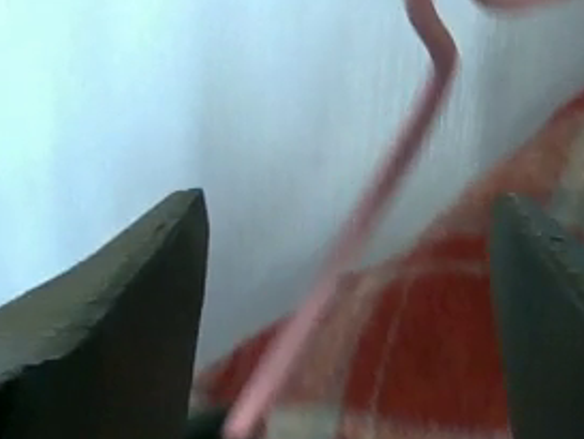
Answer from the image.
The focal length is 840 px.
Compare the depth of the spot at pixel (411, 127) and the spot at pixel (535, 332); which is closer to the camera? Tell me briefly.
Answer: Going with the spot at pixel (535, 332).
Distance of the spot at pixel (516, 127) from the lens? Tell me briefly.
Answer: 28.5cm or so.
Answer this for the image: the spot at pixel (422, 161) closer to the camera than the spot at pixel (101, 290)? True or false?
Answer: False
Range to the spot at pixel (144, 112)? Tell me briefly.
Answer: Its depth is about 36.6cm.
